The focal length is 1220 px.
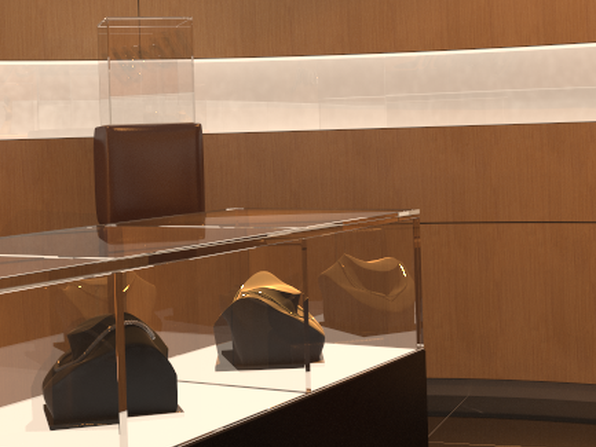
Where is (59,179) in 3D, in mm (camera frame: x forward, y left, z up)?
(6369, 1236, 231)

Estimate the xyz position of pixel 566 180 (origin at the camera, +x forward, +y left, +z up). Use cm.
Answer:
(627, -138, 22)

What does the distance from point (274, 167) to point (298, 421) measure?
395 centimetres

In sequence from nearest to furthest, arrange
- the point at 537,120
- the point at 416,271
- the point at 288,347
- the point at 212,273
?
the point at 212,273 < the point at 288,347 < the point at 416,271 < the point at 537,120

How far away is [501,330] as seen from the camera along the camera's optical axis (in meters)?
6.47

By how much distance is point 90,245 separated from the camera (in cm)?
247

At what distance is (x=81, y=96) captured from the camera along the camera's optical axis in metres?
6.39

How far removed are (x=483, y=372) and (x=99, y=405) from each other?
459 cm

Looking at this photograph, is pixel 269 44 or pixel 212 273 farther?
pixel 269 44

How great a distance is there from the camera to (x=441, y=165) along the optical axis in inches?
255

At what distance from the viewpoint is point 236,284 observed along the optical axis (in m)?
2.51

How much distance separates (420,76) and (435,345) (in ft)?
4.74

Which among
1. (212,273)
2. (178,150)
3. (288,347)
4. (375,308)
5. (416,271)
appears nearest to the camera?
(212,273)

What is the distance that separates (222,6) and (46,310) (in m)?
4.67

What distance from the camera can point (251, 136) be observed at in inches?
259

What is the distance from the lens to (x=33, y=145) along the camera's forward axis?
20.7ft

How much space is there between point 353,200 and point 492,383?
1.22 metres

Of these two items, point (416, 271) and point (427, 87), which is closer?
point (416, 271)

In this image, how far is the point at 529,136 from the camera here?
6.33m

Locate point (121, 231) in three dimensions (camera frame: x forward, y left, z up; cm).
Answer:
(281, 40, -2)

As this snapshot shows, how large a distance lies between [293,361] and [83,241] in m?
0.53

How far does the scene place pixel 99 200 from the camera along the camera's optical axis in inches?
227
